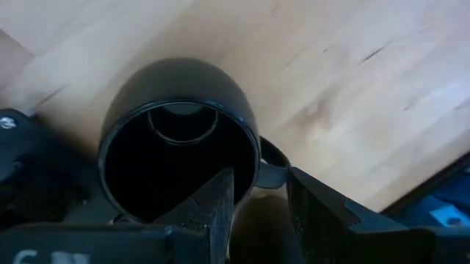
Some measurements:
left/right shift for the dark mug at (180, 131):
left 0.061m
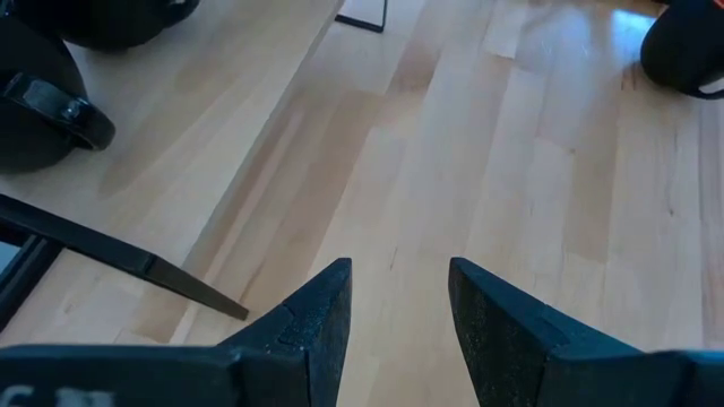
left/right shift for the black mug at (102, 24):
left 0.184m
